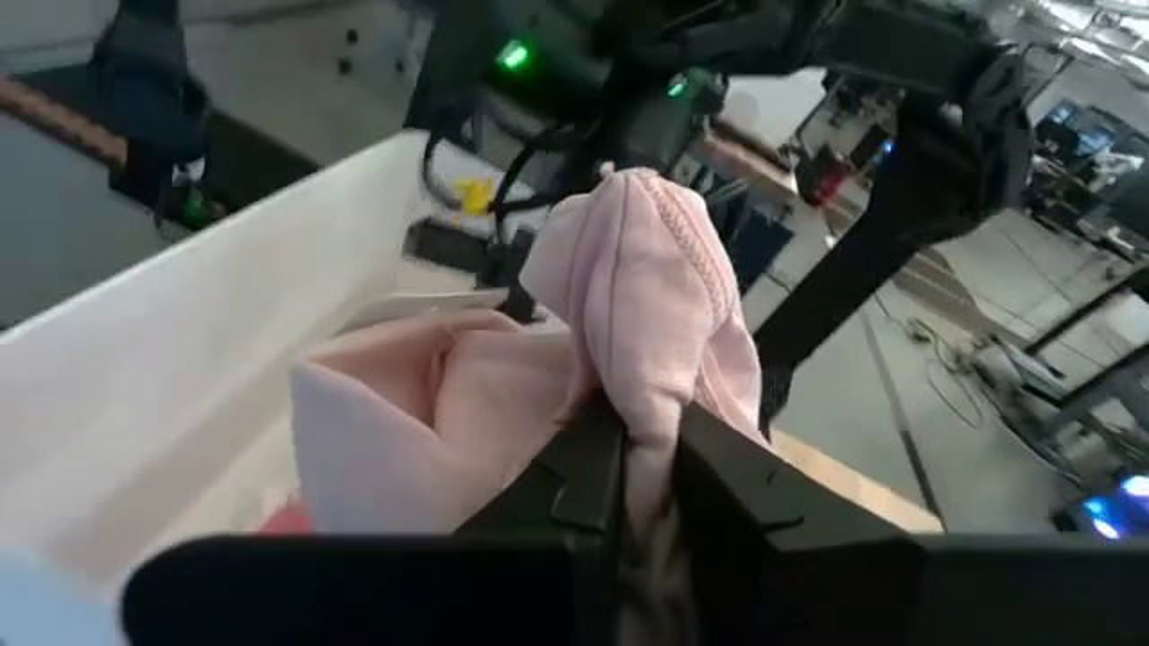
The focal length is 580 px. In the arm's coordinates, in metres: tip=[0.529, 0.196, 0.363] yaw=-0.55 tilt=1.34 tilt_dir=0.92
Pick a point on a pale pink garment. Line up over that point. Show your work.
Pale pink garment: at (632, 401)
Going straight down, the gripper lands at: (629, 419)
Offset right in the picture ≈ -0.008 m
Offset up in the picture ≈ -0.012 m, after correcting for the viewing angle (in raw pixels, the point is above the landing spot)
Picture right, in the arm's axes = (cos(yaw), sin(yaw)) = (cos(-0.55), sin(-0.55)) = (0.853, -0.523)
Picture up, in the arm's axes = (-sin(yaw), cos(yaw)) = (0.523, 0.853)
Move = offset right × picture right + offset up × picture up = -0.008 × (0.853, -0.523) + (-0.012) × (0.523, 0.853) = (-0.013, -0.006) m
Target = tip + move = (0.529, 0.196) + (-0.013, -0.006) = (0.516, 0.190) m
Length of the move = √((-0.013)² + (-0.006)²) = 0.014 m
Lined up already (within 0.02 m)? 0.014 < 0.02, so yes
